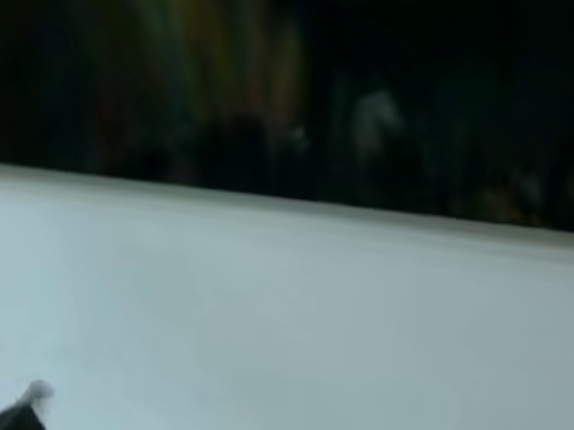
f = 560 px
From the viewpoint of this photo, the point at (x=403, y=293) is sixty-six centimetres away.
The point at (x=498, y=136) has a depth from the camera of sixty-three centimetres.
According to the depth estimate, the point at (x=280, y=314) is sixty-nine centimetres from the camera.
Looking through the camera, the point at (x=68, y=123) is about seventy-four centimetres away.
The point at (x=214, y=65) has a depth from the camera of sixty-nine centimetres.
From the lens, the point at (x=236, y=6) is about sixty-seven centimetres away.
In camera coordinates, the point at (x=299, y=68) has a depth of sixty-seven centimetres.
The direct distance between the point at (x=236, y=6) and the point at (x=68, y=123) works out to twenty-seven centimetres.
